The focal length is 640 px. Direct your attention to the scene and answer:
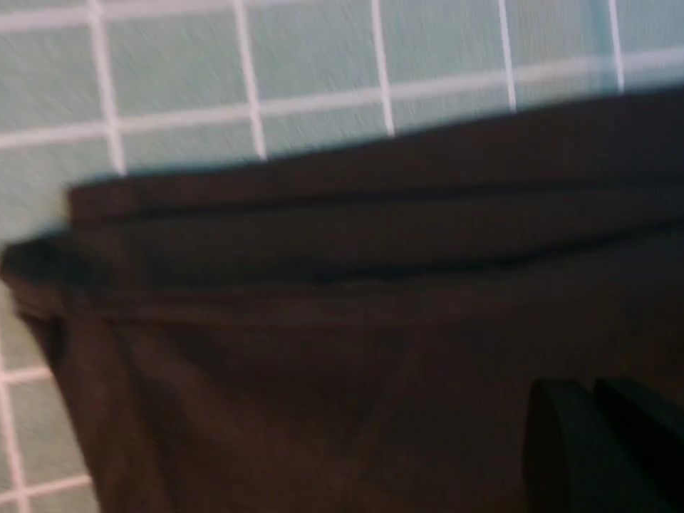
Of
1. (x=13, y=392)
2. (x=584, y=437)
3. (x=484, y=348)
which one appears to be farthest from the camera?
(x=484, y=348)

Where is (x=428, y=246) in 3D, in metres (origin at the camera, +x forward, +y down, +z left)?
(0.213, -0.003, -0.029)

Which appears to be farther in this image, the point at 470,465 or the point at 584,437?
the point at 470,465

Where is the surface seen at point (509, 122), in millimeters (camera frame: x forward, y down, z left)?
(223, -46, -57)

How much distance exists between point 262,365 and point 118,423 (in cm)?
4.8

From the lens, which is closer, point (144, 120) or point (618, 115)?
point (144, 120)

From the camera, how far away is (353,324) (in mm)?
213

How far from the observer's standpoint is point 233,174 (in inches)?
8.13

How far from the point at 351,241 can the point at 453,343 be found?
2.02 inches

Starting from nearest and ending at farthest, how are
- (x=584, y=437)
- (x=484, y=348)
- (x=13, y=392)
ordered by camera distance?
(x=584, y=437) < (x=13, y=392) < (x=484, y=348)

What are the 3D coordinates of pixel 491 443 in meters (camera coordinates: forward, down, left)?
(0.229, 0.067, -0.053)

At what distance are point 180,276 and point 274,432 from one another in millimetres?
60

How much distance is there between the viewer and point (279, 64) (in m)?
0.21

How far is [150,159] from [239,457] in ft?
0.33

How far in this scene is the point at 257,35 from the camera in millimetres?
209

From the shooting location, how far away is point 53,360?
0.20 m

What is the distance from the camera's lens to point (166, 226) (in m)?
0.20

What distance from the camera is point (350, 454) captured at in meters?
0.22

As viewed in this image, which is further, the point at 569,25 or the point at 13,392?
the point at 569,25

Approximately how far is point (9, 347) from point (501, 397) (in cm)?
16.4

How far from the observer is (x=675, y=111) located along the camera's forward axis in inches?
9.25

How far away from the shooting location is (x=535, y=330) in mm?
229

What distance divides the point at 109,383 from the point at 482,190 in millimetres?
138
